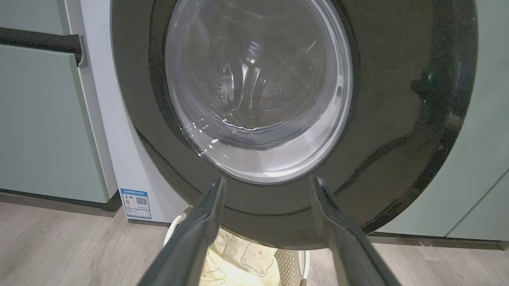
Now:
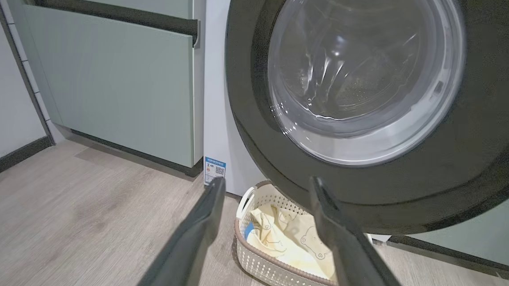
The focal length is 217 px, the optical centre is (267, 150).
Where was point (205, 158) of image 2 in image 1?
[121, 190]
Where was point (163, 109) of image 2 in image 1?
[55, 141]
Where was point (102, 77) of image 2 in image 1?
out of view
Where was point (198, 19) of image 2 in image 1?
[79, 34]
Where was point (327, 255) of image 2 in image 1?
[269, 270]
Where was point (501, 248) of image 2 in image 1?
[420, 221]
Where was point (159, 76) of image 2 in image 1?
[40, 104]
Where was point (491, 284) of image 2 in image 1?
[418, 253]
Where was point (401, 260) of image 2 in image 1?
hidden
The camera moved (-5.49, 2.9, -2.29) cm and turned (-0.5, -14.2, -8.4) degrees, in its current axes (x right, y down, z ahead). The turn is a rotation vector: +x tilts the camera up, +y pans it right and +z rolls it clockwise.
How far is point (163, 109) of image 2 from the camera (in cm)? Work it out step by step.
Same point in image 1: (55, 141)
Lens distortion: too large to triangulate
Depth by eye ≈ 59.5 cm
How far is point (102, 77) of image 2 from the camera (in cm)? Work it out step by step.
Same point in image 1: out of view, so can't triangulate
Depth by eye ≈ 59.0 cm
